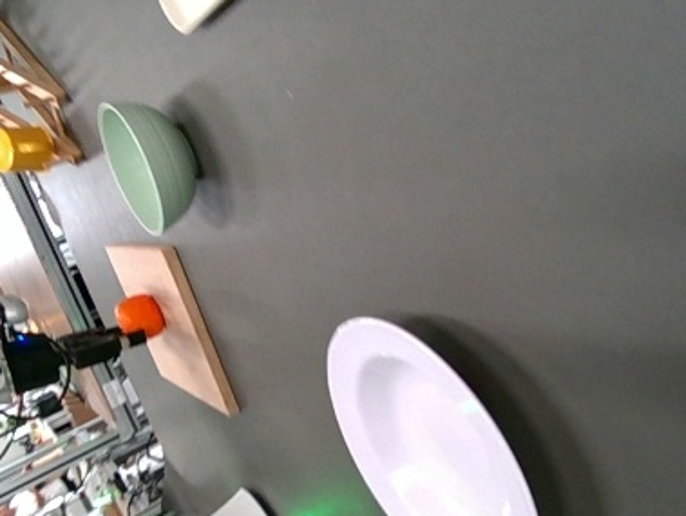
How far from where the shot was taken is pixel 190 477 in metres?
1.44

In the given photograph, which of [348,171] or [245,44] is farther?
[245,44]

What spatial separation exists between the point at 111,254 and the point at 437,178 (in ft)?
2.82

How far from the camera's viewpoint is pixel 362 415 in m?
0.54

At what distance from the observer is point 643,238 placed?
0.965ft

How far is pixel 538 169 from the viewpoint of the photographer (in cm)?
33.0

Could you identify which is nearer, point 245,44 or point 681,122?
point 681,122

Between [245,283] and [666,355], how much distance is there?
48.2 cm

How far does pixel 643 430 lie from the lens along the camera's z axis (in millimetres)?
332

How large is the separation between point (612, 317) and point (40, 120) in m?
1.09

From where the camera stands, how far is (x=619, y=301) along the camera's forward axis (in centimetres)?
31.7

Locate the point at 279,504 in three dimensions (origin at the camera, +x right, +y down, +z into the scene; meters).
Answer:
(-0.087, 0.338, 0.942)

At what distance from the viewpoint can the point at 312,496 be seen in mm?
815

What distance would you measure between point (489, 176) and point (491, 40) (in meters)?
0.07

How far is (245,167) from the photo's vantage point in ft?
2.00

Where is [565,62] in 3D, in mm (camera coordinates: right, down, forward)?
(94, -82, 297)

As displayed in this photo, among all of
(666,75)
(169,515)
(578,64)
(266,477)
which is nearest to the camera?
(666,75)

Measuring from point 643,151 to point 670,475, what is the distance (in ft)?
0.53

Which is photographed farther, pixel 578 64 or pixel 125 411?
pixel 125 411

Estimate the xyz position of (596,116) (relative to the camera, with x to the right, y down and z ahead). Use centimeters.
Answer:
(10.6, -5.9, 29.3)

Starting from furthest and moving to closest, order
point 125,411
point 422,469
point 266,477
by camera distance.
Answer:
point 125,411 > point 266,477 > point 422,469

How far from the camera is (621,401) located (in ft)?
1.11

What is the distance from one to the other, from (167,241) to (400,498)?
0.49 metres
